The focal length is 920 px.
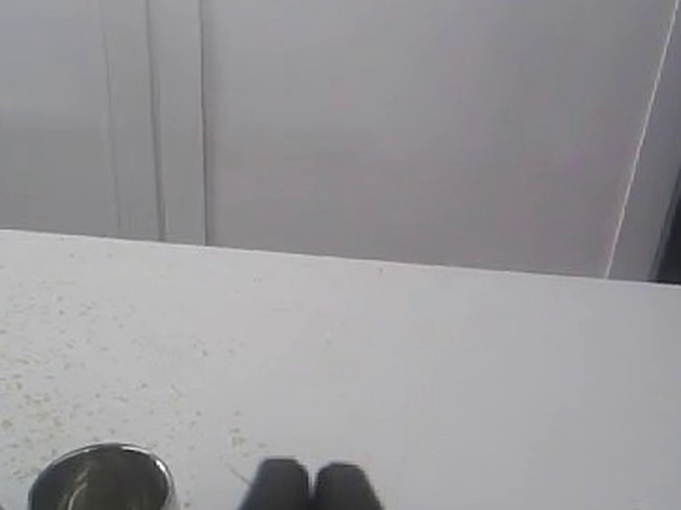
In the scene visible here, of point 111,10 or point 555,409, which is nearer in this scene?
point 555,409

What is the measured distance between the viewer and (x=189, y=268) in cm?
77.2

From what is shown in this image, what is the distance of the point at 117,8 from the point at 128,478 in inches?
26.17

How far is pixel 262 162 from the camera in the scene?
1.083 metres

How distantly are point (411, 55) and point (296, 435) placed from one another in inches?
20.56

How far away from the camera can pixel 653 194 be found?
1043mm

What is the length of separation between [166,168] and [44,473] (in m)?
0.684

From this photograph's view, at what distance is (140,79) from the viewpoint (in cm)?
104.5

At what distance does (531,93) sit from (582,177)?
0.118 m

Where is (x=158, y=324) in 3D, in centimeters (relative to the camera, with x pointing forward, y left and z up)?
(70.0, 13.8, -5.3)

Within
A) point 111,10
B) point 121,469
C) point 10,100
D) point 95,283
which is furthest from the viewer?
point 10,100

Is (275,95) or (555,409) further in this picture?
(275,95)

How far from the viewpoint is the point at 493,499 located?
0.556 meters

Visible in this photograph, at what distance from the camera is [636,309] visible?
740 mm

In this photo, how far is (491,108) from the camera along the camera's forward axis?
39.81 inches

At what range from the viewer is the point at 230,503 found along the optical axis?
0.546m

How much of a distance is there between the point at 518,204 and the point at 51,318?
570mm

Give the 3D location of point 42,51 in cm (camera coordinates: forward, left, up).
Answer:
(104.4, 33.5, 22.8)

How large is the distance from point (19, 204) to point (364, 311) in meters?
0.613

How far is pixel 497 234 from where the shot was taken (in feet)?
3.588

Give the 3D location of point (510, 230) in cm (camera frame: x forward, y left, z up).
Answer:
(108.9, -19.8, 2.8)

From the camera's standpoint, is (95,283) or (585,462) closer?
(585,462)

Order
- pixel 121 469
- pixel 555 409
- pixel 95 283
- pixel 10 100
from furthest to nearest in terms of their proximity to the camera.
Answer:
pixel 10 100
pixel 95 283
pixel 555 409
pixel 121 469
